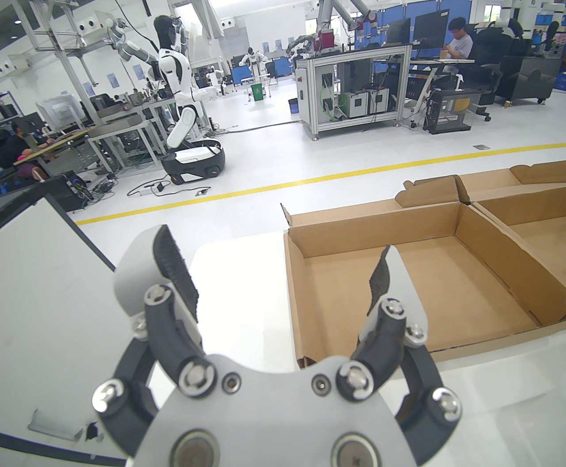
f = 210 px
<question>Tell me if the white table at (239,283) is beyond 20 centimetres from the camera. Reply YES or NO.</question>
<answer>YES.</answer>
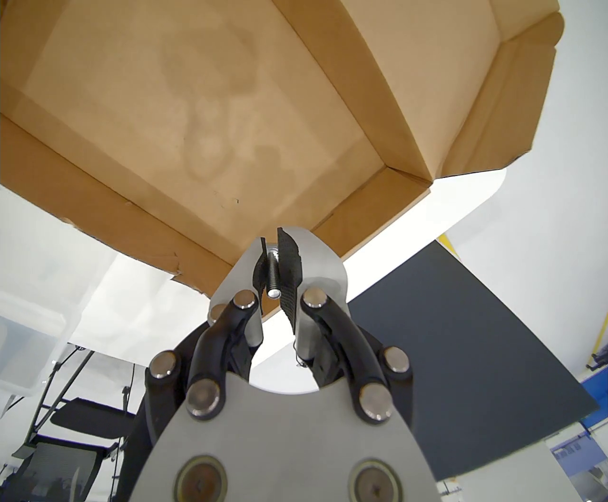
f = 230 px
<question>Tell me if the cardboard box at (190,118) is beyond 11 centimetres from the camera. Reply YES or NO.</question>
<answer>YES.</answer>
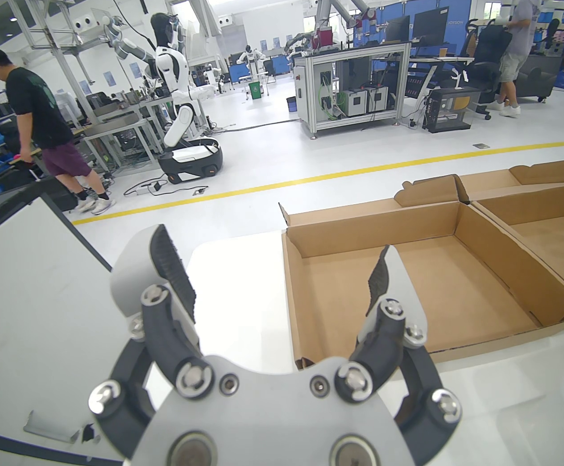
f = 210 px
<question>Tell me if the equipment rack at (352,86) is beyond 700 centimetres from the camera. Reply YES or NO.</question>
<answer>NO.</answer>
